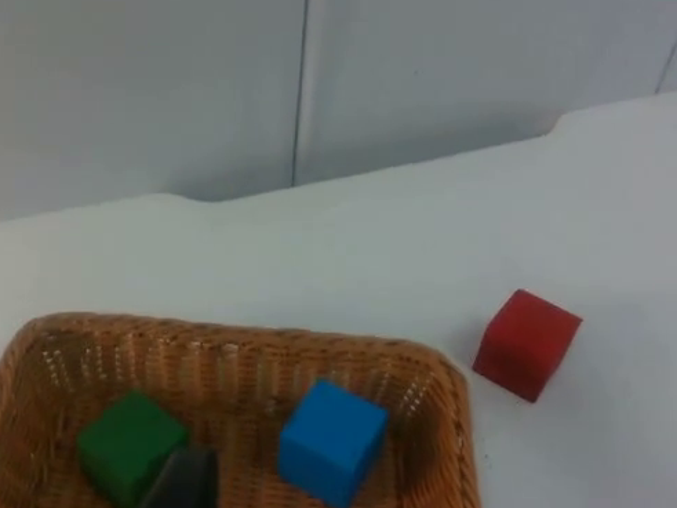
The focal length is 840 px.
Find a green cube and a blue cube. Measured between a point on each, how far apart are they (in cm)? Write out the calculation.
Green cube: at (127, 447), depth ≈ 49.5 cm
Blue cube: at (332, 435), depth ≈ 50.2 cm
Difference in the image plane ≈ 12.1 cm
Depth difference = 50.2 - 49.5 = 0.7 cm
Total distance = sqrt(difference in the image plane^2 + depth difference^2) = sqrt(12.1^2 + 0.7^2) = 12.1 cm
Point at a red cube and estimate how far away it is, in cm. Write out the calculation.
Position in the image: (526, 344)
Edges: (502, 385), (547, 301)
Size in the image = sqrt((547 - 502)^2 + (385 - 301)^2) = 95 px
Actual size ≈ 6.7 cm
Distance = focal length * actual size / size in the image = 840 * 6.7 / 95 = 59.2 cm
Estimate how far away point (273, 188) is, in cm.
80.0
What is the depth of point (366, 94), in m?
0.757
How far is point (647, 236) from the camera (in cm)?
73.1
